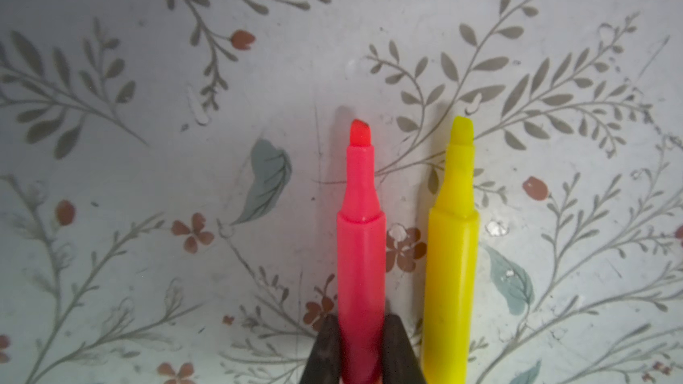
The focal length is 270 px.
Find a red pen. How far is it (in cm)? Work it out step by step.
Pixel: (361, 215)
Endpoints: (337, 270), (385, 270)
Size in the image = 385 − 337 = 48 px
Real size ≈ 1.4 cm
Depth = focal length × real size ÷ size in the image = 270 × 1.4 ÷ 48 = 7.9 cm
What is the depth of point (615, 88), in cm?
8.3
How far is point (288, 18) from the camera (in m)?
0.075
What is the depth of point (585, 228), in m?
0.093
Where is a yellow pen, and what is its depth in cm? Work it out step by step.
Pixel: (455, 220)
Endpoints: (427, 267), (475, 270)
Size in the image = √((475 − 427)² + (270 − 267)²) = 48 px
Real size ≈ 1.4 cm
Depth = focal length × real size ÷ size in the image = 270 × 1.4 ÷ 48 = 7.9 cm
